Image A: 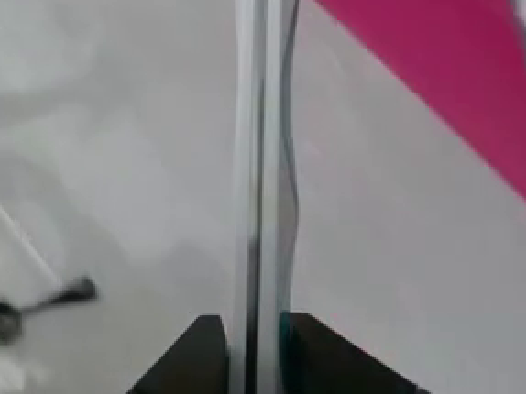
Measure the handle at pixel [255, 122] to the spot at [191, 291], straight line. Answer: 239 millimetres
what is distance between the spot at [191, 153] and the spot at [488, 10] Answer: 143 millimetres
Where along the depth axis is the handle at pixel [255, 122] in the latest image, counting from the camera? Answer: 90 millimetres
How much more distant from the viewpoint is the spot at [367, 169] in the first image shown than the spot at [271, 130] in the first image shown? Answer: 146 millimetres
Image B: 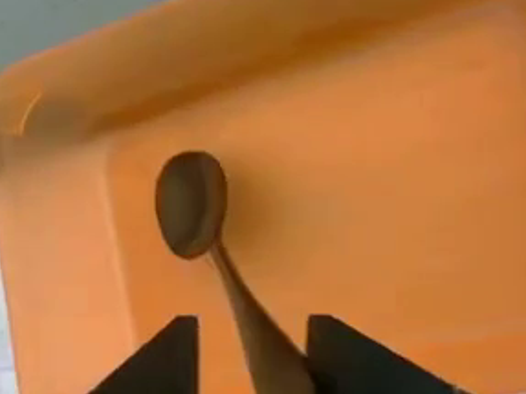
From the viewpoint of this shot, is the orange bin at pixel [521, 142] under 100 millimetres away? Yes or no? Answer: no
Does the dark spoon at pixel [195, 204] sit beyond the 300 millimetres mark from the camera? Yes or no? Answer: no
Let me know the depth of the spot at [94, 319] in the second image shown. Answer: 220 millimetres
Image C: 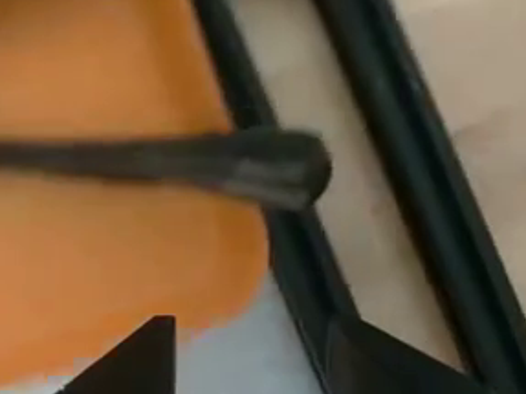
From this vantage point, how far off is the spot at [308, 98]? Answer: 237 millimetres
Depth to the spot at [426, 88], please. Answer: 226 millimetres
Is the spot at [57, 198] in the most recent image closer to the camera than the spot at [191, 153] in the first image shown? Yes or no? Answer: yes
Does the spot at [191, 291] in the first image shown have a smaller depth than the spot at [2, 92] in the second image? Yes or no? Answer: no
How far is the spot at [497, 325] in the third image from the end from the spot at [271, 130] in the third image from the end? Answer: 169 millimetres
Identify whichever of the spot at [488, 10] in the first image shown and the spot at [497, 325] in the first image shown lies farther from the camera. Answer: the spot at [497, 325] in the first image shown
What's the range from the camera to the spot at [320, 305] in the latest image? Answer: 215 millimetres
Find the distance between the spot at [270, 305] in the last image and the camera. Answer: 223 millimetres
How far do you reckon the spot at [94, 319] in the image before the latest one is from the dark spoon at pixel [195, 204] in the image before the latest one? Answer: 60 millimetres
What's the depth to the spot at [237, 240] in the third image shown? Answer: 221 millimetres
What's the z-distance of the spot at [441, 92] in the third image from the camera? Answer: 246 millimetres
